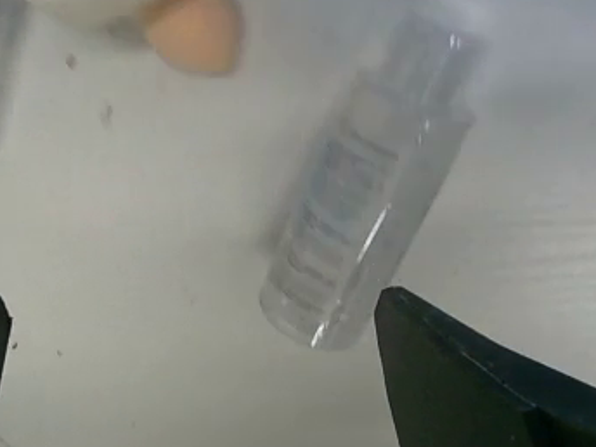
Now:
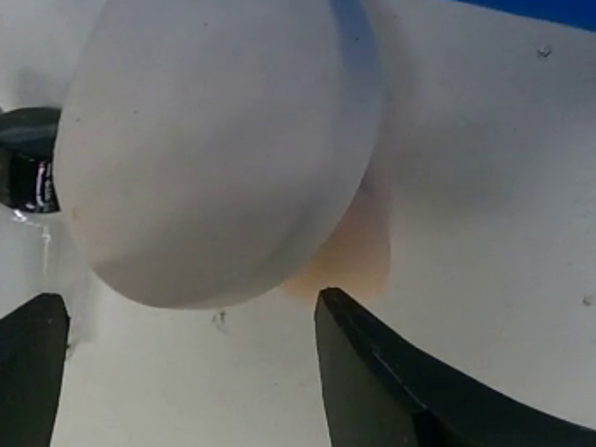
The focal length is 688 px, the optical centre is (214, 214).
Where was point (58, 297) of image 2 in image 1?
on the gripper
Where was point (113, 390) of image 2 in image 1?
[7, 193]
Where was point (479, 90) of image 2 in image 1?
out of view
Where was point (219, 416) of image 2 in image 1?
[93, 209]
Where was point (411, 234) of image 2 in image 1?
[252, 29]
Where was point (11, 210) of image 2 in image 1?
out of view
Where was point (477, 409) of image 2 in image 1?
on the gripper
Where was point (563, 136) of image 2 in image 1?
out of view
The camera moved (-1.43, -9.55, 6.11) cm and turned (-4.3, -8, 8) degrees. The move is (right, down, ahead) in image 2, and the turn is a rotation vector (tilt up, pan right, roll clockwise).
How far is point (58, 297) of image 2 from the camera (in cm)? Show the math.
Match in image 1: it moves with the camera, so can't triangulate
Depth ≈ 14.2 cm
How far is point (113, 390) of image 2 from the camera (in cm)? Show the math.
Match in image 1: (7, 193)
Lens distortion: small
With the camera's turn undone = (7, 193) rotated by (4.3, 8, -8) degrees = (103, 164)
Shift in y = 164 - 390 = -226 px
Pixels from centre = 164 - 214 = -50 px
Depth = (focal length × move down - pixels from centre × move ahead) / shift = (688 × (-9.55) - (-50) × 6.11) / (-226) = (-6570.4 - (-305.5)) / (-226) = -6264.9 / (-226) = 27.7 cm
